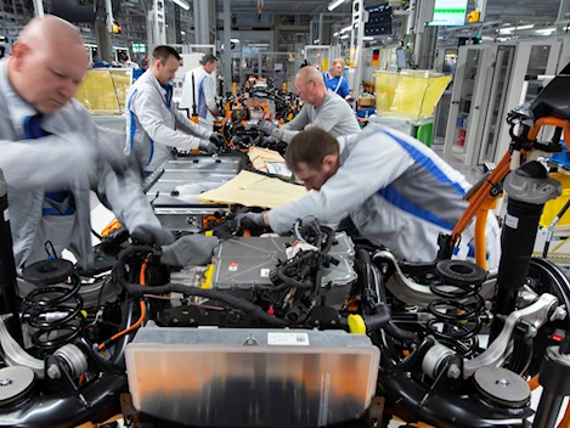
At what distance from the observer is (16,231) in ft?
4.99

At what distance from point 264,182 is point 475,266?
156cm

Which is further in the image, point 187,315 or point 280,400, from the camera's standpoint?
point 187,315

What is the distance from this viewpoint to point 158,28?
806 centimetres

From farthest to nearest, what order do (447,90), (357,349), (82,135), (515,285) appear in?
1. (447,90)
2. (82,135)
3. (515,285)
4. (357,349)

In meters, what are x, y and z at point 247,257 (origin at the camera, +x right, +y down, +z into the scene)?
(-0.14, 0.16, 1.60)

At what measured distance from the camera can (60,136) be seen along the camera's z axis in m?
1.45

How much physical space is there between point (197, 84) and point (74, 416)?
674 centimetres

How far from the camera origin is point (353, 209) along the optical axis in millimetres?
2116

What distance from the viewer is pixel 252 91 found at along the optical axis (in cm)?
721

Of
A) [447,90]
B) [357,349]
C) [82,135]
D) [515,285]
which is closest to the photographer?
[357,349]

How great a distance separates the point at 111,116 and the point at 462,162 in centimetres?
707

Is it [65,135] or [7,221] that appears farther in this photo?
[65,135]

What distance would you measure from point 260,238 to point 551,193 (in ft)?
3.27

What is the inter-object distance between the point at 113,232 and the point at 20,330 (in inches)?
39.7

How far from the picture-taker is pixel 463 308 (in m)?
1.45

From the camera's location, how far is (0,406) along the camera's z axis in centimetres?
102

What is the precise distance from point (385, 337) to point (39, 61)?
1459 mm

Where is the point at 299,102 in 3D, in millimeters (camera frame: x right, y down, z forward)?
(252, -1985, 7784)

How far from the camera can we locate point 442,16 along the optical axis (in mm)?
7221

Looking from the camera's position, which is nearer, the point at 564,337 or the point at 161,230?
the point at 564,337

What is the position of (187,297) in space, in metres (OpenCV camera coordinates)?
(-0.34, 0.29, 1.49)

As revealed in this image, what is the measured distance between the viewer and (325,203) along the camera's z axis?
1.97 m
